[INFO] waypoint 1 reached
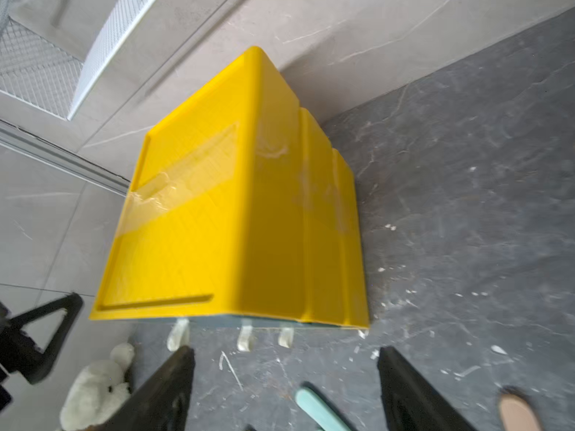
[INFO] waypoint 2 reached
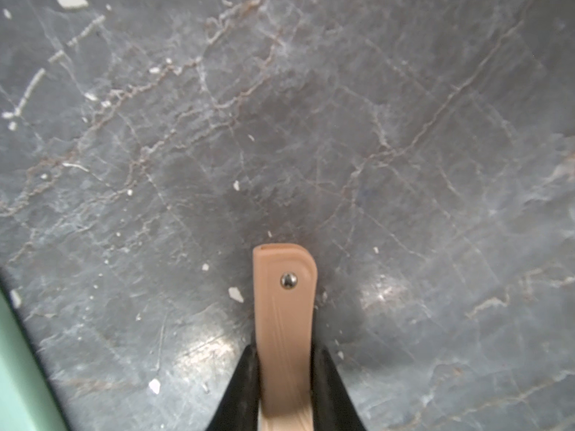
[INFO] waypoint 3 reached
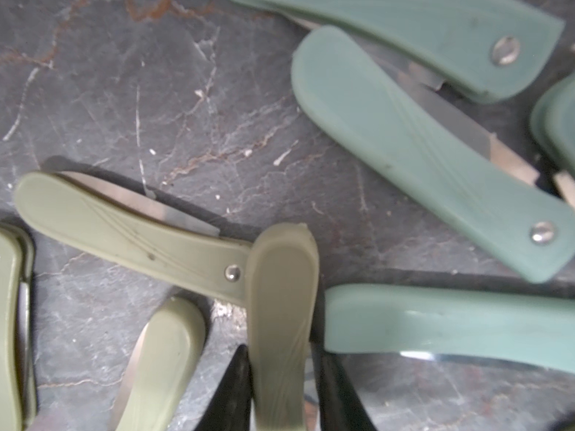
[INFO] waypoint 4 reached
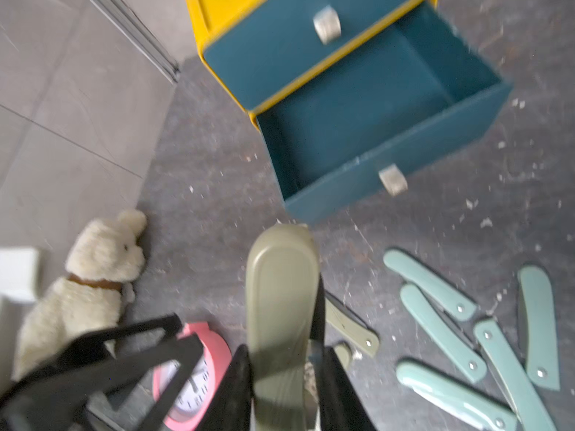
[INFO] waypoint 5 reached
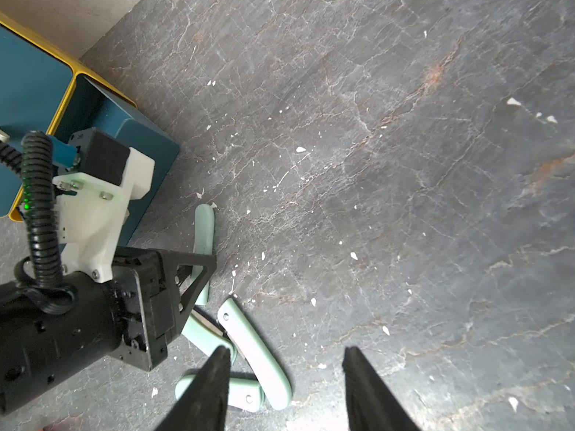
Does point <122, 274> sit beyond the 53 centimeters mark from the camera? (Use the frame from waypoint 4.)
No.
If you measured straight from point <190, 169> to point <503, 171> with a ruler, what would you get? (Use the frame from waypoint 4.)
48.8 centimeters
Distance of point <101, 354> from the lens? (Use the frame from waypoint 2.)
The camera is 9.7 centimeters from point <101, 354>.
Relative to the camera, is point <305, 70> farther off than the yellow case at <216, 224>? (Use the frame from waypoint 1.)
Yes.
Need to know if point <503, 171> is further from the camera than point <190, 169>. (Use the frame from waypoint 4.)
No.
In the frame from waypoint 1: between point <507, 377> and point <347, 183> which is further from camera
The farther one is point <347, 183>.
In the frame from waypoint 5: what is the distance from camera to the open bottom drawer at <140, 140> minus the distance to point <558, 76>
Close to 9.4 centimeters.
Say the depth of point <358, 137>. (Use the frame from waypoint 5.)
About 21.7 centimeters from the camera.
